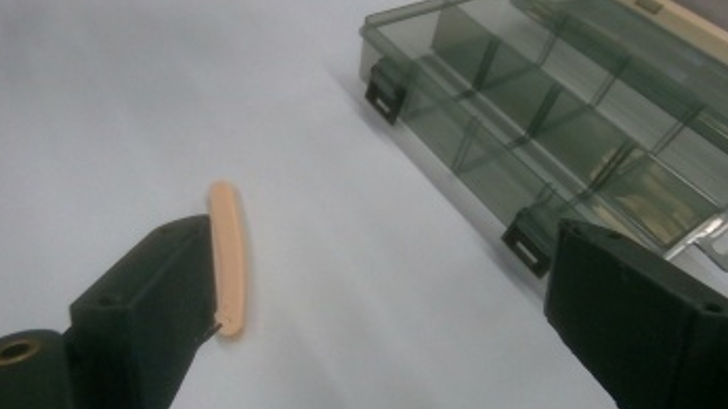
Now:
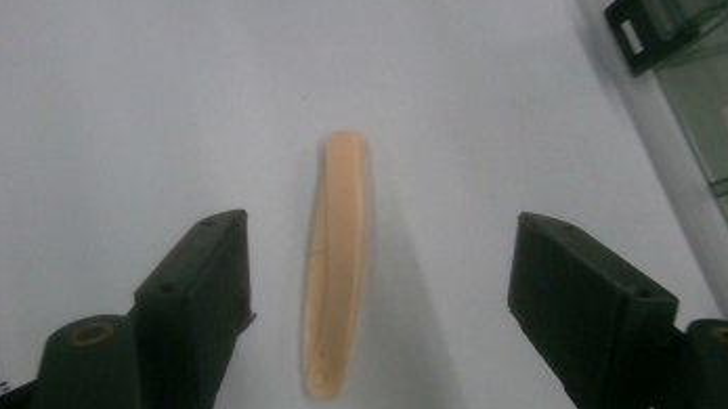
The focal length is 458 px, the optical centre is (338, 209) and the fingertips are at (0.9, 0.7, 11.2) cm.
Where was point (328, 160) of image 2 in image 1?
[210, 196]
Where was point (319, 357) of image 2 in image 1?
[224, 309]
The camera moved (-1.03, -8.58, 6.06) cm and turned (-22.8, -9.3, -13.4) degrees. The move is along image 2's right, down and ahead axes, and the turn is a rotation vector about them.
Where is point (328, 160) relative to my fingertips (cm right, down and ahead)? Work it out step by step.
In image 1: (210, 196)
Lens distortion: small
With the camera's turn undone = (210, 196) rotated by (22.8, 9.3, 13.4) degrees = (308, -18)
Disparity in y = -18 - 160 = -178 px
Pixels from centre = -18 - 209 = -227 px
Depth = (focal length * move down - pixels from centre * move ahead) / disparity = (458 * (-8.58) - (-227) * 6.06) / (-178) = (-3929.64 - (-1375.62)) / (-178) = -2554.02 / (-178) = 14.3 cm
Right of the camera = (x - centre x) * depth / focal length = (328 - 338) * 14.3 / 458 = -0.3 cm
Down from the camera = (y - centre y) * depth / focal length = (160 - 209) * 14.3 / 458 = -1.5 cm
Offset = (right, down, depth) - fingertips = (-0.3, -1.5, 14.3) - (0.9, 0.7, 11.2) = (-1.2, -2.2, 3.1) cm
If I closed now, would that point be between the fingertips? no
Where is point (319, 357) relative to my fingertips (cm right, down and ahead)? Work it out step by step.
In image 1: (224, 309)
Lens distortion: small
With the camera's turn undone = (224, 309) rotated by (22.8, 9.3, 13.4) degrees = (302, 105)
Disparity in y = 105 - 357 = -252 px
Pixels from centre = 105 - 209 = -104 px
Depth = (focal length * move down - pixels from centre * move ahead) / disparity = (458 * (-8.58) - (-104) * 6.06) / (-252) = (-3929.64 - (-630.24)) / (-252) = -3299.4 / (-252) = 13.1 cm
Right of the camera = (x - centre x) * depth / focal length = (319 - 338) * 13.1 / 458 = -0.5 cm
Down from the camera = (y - centre y) * depth / focal length = (357 - 209) * 13.1 / 458 = 4.2 cm
Offset = (right, down, depth) - fingertips = (-0.5, 4.2, 13.1) - (0.9, 0.7, 11.2) = (-1.4, 3.5, 1.9) cm
If I closed now, would that point be between the fingertips? no
